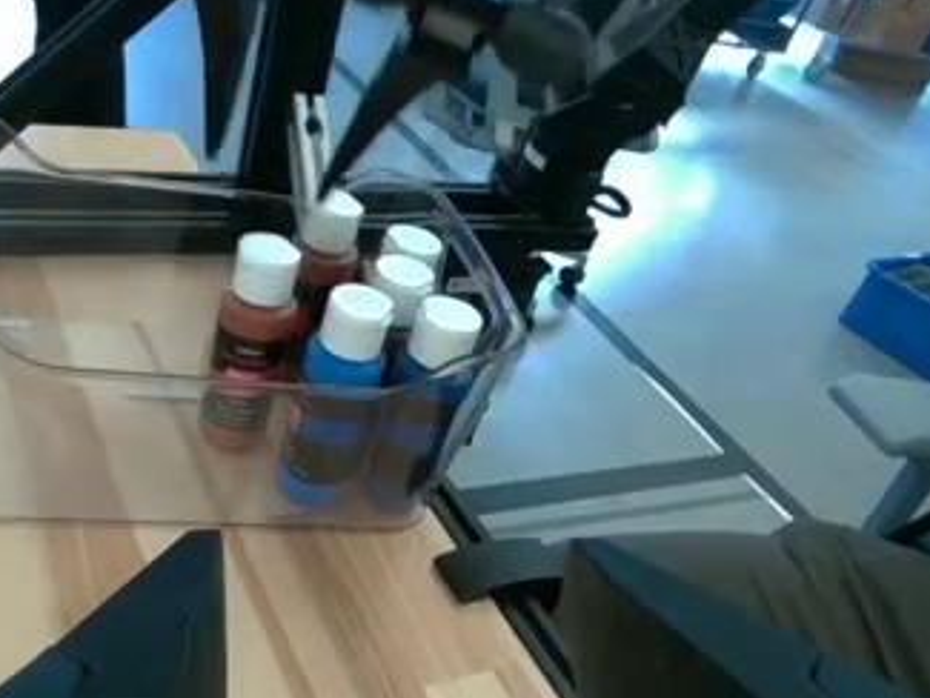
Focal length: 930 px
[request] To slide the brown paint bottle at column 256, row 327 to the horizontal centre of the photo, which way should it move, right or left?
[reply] right
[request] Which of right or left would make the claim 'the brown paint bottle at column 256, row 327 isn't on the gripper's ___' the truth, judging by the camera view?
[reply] right
